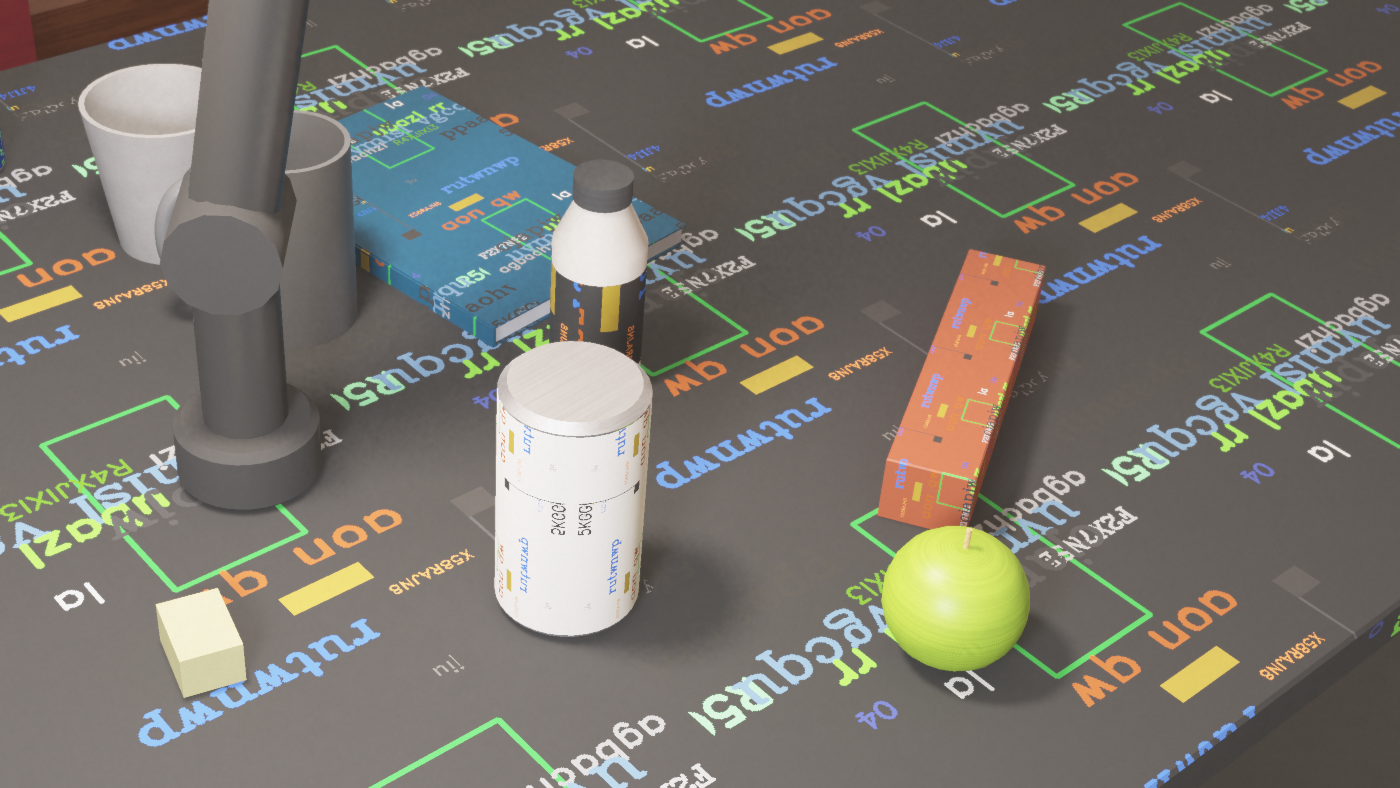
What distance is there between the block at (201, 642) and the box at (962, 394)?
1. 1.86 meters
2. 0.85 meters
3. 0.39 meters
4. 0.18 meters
3.
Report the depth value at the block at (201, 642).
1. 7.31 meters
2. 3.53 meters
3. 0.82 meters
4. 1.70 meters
3.
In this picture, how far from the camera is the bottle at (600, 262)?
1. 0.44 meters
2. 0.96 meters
2.
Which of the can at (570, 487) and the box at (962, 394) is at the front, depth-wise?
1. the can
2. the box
1.
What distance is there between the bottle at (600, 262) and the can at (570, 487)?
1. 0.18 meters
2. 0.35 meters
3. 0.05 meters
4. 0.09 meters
1.
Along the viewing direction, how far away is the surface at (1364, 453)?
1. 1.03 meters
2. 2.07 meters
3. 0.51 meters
1.
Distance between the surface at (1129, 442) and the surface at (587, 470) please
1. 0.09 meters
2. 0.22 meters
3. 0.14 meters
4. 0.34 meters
4.
